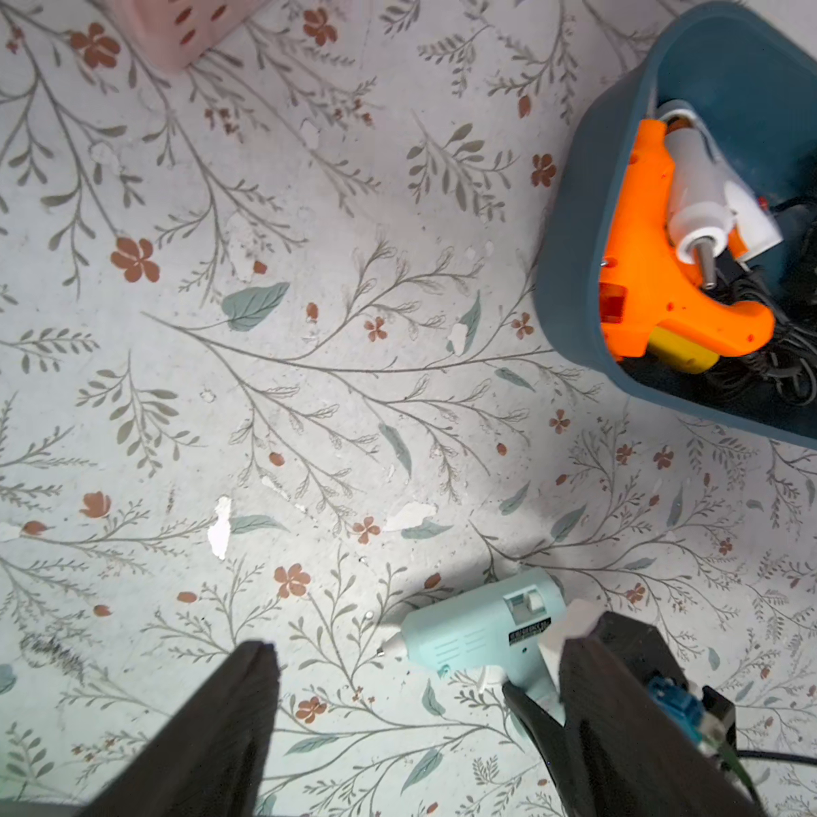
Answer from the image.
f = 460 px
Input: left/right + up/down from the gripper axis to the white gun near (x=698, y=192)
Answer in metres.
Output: Right 0.127 m, up 0.075 m.
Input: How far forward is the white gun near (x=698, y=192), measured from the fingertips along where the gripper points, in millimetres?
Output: 172 mm.
